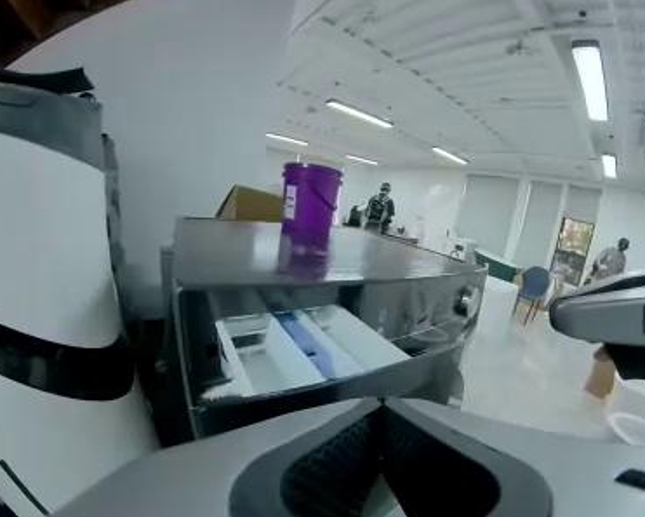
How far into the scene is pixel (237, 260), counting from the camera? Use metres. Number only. 0.35
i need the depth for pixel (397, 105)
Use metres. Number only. 3.59
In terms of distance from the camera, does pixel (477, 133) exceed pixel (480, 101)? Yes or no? Yes.
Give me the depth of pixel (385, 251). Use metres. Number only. 0.57
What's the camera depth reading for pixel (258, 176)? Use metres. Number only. 1.71
